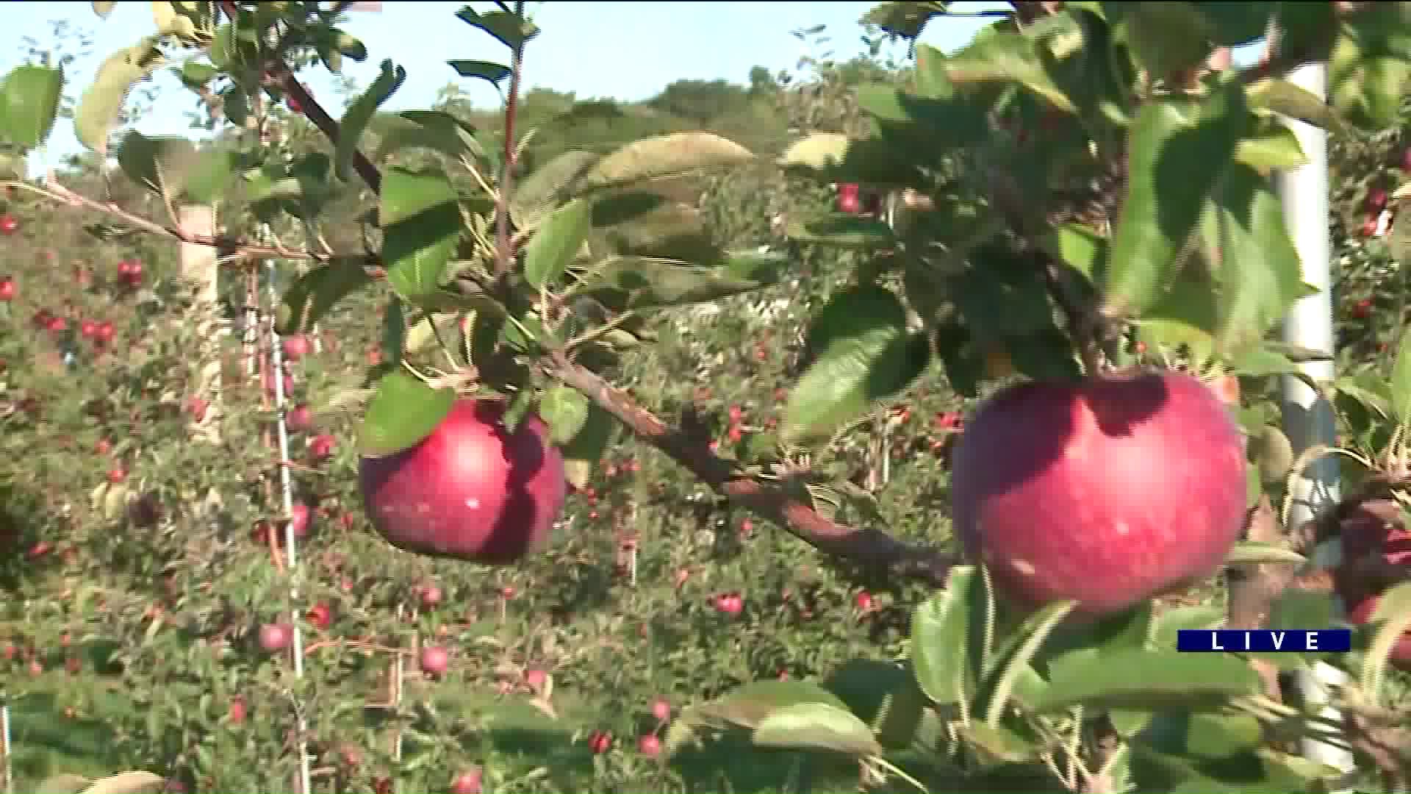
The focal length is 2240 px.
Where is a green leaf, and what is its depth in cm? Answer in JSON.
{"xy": [1168, 192], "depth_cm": 62.2}
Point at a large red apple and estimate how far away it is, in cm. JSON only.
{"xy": [1101, 489], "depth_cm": 69.5}
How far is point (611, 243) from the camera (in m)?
0.94
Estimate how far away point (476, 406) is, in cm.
97.7
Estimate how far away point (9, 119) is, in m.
0.97
